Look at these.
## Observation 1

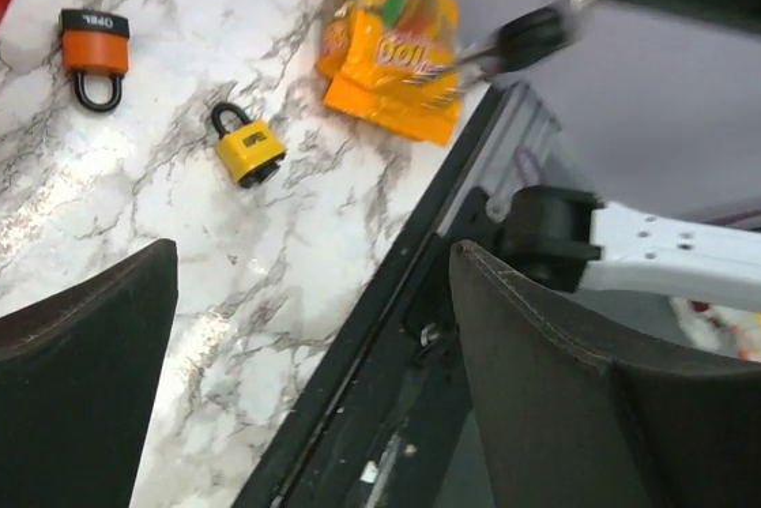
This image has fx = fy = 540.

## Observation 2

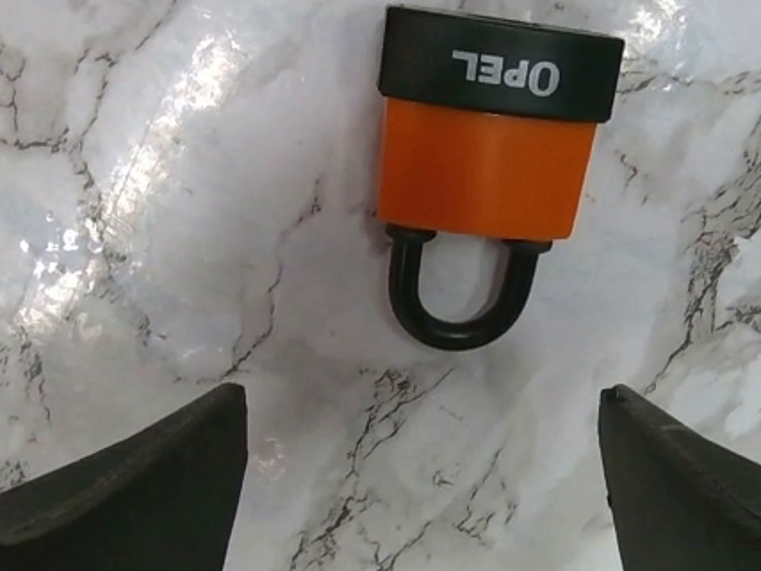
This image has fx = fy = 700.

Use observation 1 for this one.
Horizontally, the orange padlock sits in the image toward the left.
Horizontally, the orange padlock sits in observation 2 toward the right.
